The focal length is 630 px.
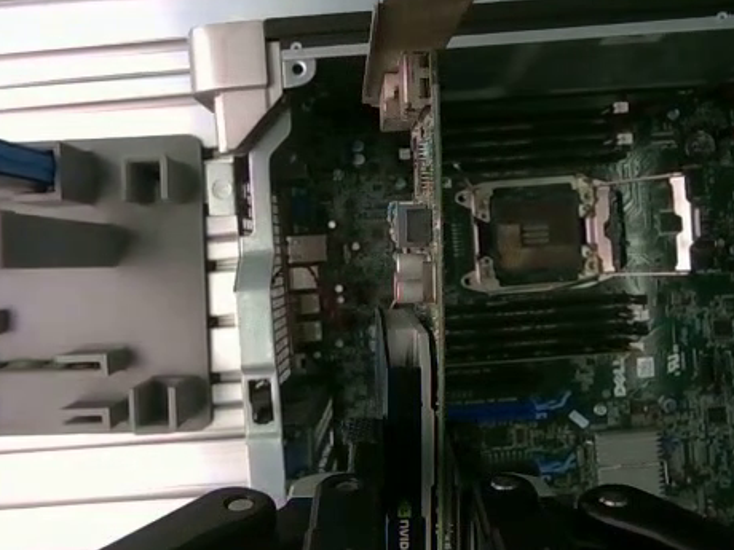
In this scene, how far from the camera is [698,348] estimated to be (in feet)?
1.354

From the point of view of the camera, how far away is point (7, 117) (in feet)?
1.502

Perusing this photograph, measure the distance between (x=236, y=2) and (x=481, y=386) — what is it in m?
0.319

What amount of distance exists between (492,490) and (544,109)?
0.349 metres

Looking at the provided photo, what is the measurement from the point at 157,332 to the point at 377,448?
0.350 m

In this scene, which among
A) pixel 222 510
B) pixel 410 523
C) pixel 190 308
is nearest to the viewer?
pixel 222 510

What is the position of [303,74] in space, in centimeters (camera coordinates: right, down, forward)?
(-2.8, -8.9, 27.6)

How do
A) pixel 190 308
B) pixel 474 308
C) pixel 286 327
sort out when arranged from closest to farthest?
pixel 286 327 → pixel 474 308 → pixel 190 308

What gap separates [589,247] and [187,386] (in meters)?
0.285

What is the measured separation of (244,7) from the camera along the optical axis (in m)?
0.443

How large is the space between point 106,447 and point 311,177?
0.797 feet

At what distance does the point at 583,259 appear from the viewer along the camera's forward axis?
1.352 feet

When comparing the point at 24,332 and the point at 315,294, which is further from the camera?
the point at 24,332

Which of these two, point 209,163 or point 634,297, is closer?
point 634,297

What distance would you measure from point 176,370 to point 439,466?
1.128ft

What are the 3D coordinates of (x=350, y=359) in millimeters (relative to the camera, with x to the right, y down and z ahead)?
(-11, 57, 427)

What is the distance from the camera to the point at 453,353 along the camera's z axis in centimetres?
41.9

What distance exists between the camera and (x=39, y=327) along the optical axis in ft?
1.488

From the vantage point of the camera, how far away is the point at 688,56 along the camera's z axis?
1.054 feet

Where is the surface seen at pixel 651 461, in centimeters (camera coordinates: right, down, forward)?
(18.9, 12.4, 41.2)

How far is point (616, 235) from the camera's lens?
0.409 m

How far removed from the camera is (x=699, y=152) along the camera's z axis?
1.323 ft

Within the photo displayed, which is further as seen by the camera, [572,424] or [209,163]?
[209,163]
